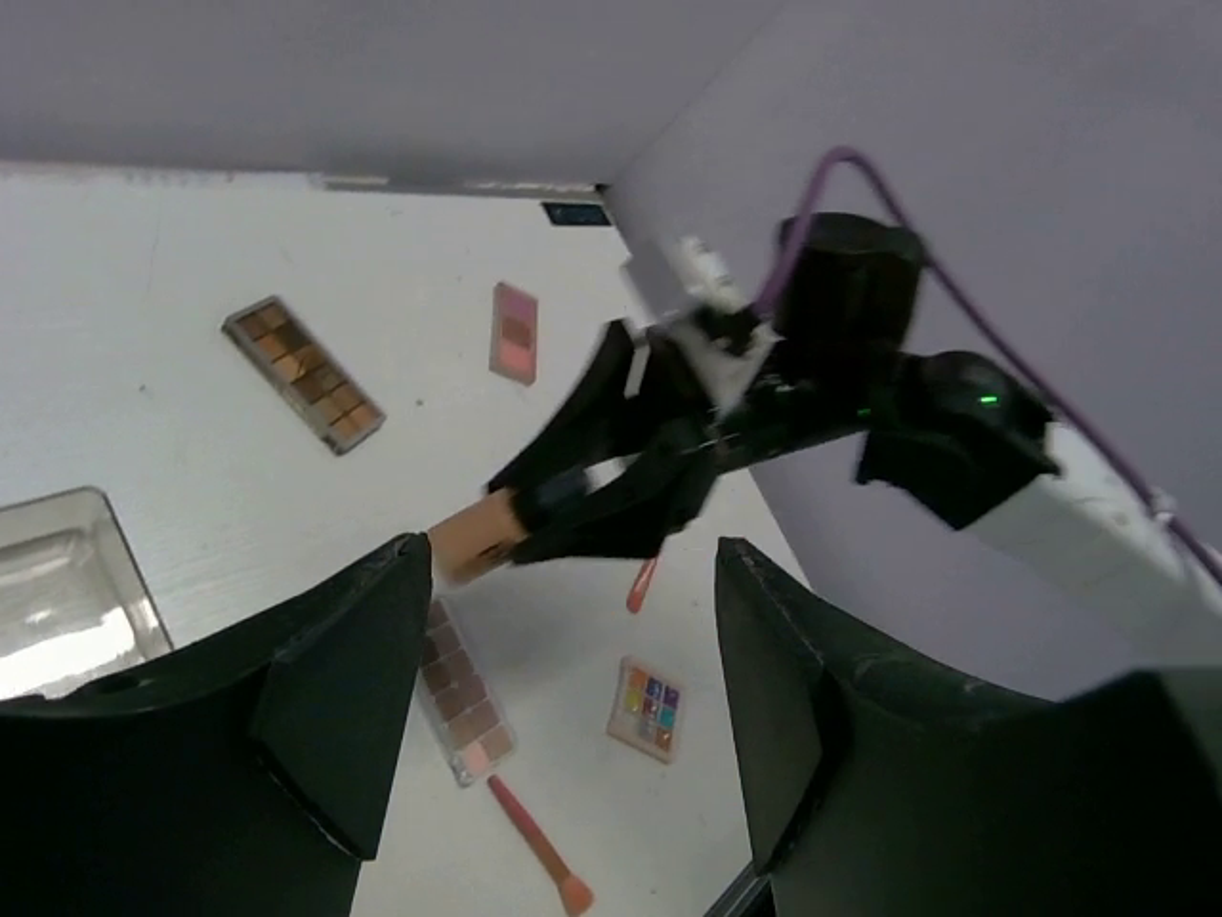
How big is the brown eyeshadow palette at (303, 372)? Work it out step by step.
Actual size ≈ 13.1 cm
Opposite edges: (246, 309), (364, 439)
Apparent size = √((364 - 246)² + (439 - 309)²) = 176 px
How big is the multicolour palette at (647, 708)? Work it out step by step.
Actual size ≈ 7.0 cm
Opposite edges: (639, 749), (655, 670)
Apparent size = √((655 - 639)² + (749 - 670)²) = 81 px
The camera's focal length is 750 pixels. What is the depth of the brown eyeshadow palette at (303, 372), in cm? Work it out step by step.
Distance from the camera = focal length · actual size / apparent size = 750 · 13.1 / 176 = 55.8 cm
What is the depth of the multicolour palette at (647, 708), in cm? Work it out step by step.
Distance from the camera = focal length · actual size / apparent size = 750 · 7.0 / 81 = 64.8 cm
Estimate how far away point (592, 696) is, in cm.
62.3
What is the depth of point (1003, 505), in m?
0.36
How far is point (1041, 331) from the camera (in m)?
0.71
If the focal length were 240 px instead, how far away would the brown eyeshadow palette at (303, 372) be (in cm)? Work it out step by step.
Distance from the camera = focal length · actual size / apparent size = 240 · 13.1 / 176 = 17.9 cm
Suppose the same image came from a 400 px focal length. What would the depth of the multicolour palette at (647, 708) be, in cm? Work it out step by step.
Distance from the camera = focal length · actual size / apparent size = 400 · 7.0 / 81 = 34.6 cm
